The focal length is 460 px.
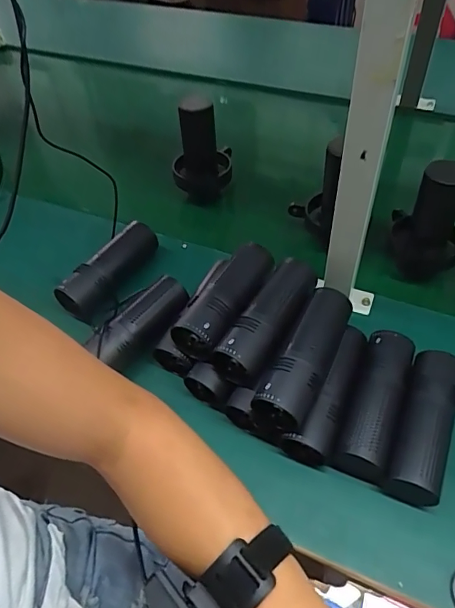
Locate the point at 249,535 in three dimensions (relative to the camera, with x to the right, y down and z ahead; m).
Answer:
(0.014, 0.149, 0.301)

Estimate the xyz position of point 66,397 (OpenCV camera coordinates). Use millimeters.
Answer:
(-103, 60, 299)

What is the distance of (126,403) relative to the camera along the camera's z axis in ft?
1.08

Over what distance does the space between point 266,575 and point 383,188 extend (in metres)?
0.66

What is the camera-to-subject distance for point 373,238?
68.6cm

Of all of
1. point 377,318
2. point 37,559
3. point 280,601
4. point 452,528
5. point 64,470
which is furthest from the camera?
point 64,470

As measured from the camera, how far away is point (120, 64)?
138.8 centimetres

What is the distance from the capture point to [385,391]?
51.6 centimetres

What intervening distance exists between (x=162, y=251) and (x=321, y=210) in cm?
26.4

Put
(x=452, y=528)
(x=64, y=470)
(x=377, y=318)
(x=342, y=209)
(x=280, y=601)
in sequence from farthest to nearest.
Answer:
(x=64, y=470) → (x=377, y=318) → (x=342, y=209) → (x=452, y=528) → (x=280, y=601)

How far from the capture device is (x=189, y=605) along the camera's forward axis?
0.960 ft

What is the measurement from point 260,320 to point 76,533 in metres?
0.29

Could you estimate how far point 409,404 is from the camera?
50.9cm

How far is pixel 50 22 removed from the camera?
1.45 m

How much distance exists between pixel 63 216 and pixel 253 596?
707 millimetres

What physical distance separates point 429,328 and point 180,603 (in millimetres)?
475

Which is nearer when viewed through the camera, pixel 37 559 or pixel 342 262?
pixel 37 559

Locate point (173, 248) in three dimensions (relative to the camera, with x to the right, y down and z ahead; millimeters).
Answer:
(-87, -89, 750)

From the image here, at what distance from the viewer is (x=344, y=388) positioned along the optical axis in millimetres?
511

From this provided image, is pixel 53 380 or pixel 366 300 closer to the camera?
pixel 53 380

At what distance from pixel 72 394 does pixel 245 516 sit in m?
0.14

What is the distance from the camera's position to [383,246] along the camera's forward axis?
679 mm

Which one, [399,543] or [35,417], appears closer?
[35,417]
